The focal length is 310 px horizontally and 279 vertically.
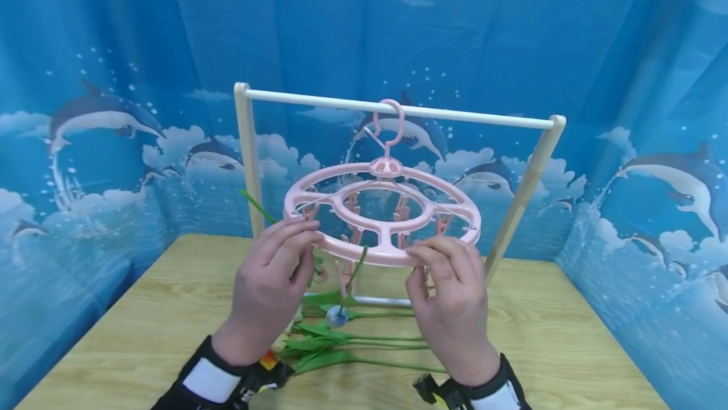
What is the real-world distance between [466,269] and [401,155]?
1.191 ft

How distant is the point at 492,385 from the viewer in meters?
0.321

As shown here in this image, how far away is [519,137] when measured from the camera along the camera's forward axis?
0.597 m

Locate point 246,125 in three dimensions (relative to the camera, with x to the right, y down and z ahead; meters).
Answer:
(-0.162, -0.122, 0.434)

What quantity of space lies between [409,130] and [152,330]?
622mm

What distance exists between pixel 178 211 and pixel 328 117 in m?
0.458

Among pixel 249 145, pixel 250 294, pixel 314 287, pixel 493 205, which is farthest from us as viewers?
pixel 493 205

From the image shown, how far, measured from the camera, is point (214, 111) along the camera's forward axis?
1.945 feet

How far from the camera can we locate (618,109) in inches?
22.25

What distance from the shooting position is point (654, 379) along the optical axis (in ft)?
1.899

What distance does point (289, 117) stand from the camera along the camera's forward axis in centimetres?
60.2

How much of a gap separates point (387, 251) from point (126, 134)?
54.0 centimetres

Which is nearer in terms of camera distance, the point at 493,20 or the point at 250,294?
the point at 250,294

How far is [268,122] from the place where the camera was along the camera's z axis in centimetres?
60.8

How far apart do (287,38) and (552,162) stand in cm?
56.6

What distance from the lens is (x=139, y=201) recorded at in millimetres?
649

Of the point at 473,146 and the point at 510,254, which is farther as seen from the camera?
the point at 510,254

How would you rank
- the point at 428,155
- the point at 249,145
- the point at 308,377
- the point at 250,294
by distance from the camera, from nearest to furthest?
the point at 250,294, the point at 249,145, the point at 308,377, the point at 428,155

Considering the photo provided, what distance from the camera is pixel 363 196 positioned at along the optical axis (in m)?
0.716

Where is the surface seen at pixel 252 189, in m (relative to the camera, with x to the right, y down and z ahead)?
(-0.173, -0.027, 0.491)

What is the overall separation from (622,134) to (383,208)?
1.643 feet

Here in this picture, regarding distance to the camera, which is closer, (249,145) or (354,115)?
(249,145)

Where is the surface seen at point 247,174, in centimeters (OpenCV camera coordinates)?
(-17.5, -5.1, 47.6)
